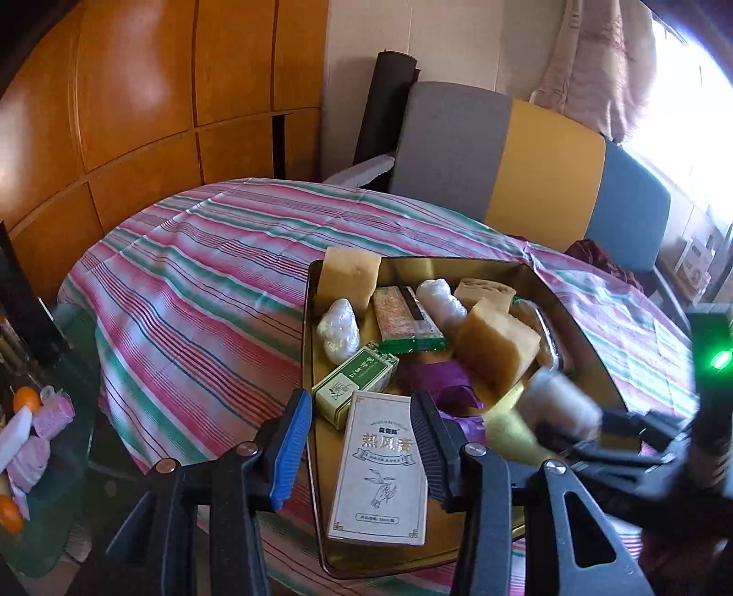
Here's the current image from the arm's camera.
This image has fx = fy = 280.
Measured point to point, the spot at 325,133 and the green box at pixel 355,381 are 143.3 centimeters apart.
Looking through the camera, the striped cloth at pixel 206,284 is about 33.1 centimeters away.
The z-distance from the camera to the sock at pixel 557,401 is 15.2 centimeters.
